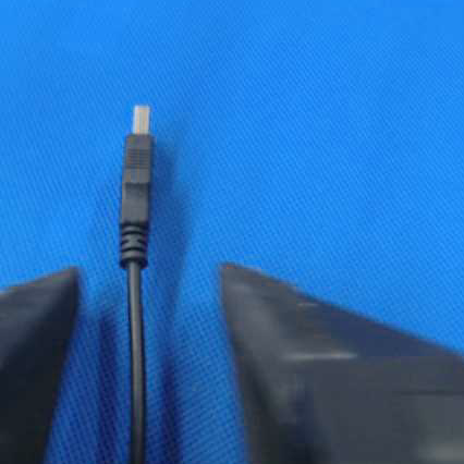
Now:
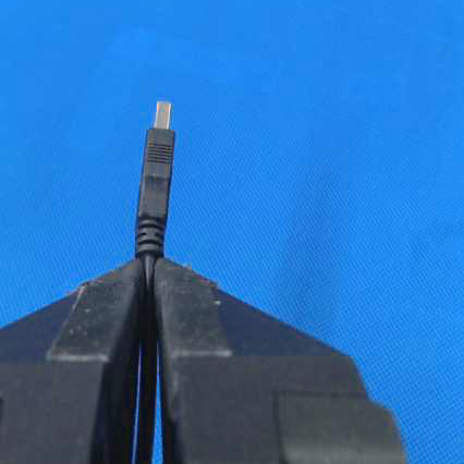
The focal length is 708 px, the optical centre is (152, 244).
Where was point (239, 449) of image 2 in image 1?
on the gripper
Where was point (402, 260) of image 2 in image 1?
out of view
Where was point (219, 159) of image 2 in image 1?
[244, 58]
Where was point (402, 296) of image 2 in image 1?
out of view
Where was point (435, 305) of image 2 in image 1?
out of view
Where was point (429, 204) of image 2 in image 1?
out of view
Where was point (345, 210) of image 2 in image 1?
[407, 115]
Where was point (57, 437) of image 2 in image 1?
on the gripper
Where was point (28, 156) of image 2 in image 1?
[5, 55]
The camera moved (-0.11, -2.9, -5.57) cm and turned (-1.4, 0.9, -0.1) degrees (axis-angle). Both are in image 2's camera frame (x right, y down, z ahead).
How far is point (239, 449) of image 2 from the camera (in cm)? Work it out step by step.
Same point in image 1: it moves with the camera, so can't triangulate
Estimated depth ~ 7.7 cm
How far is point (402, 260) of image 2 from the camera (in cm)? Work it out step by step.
Same point in image 1: out of view, so can't triangulate
Estimated depth ~ 24.5 cm
